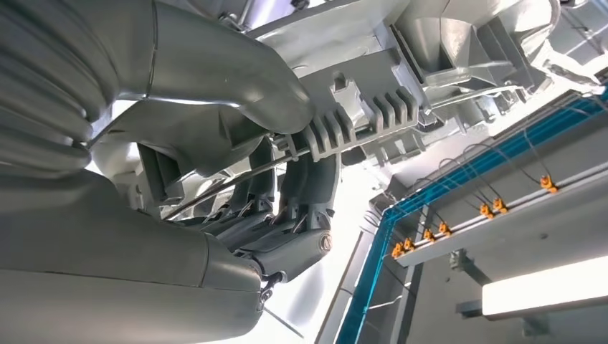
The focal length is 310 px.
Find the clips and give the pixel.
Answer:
(409, 245)

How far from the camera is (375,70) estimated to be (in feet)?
0.419
